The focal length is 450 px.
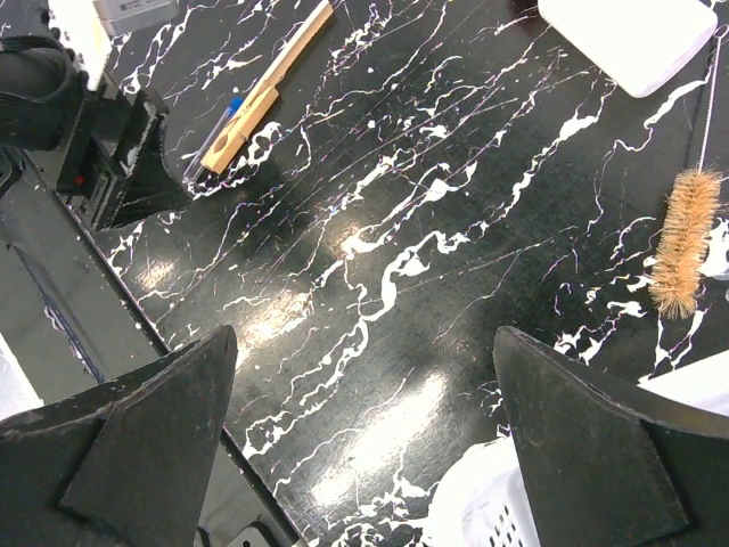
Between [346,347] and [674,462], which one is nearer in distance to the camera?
[674,462]

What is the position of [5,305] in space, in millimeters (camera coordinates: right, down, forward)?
(-354, 27, 429)

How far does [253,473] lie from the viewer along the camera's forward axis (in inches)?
13.74

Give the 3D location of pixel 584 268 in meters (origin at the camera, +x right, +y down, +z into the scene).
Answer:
(0.151, -0.007, 0.310)

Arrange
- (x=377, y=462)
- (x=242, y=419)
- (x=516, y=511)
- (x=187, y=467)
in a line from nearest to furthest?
(x=187, y=467) < (x=516, y=511) < (x=377, y=462) < (x=242, y=419)

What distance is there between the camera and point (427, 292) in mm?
334

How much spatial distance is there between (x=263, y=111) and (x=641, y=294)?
1.079ft

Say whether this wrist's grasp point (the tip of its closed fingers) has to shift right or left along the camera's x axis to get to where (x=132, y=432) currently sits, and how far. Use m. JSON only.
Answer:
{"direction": "left", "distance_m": 0.043}

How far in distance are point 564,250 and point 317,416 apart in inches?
8.65

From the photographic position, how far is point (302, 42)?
38.5 cm

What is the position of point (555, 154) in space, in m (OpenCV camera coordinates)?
(0.137, -0.091, 0.326)

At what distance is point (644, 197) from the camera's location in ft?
1.007

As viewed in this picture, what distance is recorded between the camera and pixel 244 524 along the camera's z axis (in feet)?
1.121

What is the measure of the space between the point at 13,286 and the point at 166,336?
183 mm

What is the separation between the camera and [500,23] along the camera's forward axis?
35.0 centimetres

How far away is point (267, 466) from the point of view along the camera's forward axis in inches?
13.62

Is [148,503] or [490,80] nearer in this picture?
[148,503]

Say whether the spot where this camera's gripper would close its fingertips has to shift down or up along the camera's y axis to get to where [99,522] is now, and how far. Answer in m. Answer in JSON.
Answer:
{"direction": "down", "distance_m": 0.022}

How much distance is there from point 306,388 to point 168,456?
0.253m

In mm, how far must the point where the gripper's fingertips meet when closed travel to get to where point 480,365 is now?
192

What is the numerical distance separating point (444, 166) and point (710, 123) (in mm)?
182

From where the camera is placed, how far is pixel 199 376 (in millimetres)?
117

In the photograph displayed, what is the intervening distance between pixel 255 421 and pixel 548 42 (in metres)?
0.372

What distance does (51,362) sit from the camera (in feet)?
1.330

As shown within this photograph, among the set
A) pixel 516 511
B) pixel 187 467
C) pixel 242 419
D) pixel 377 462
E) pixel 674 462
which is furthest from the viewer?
pixel 242 419

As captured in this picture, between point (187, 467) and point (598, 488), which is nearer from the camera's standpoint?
point (598, 488)

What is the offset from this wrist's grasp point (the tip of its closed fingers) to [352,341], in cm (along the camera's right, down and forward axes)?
(-1.1, 2.9, 19.4)
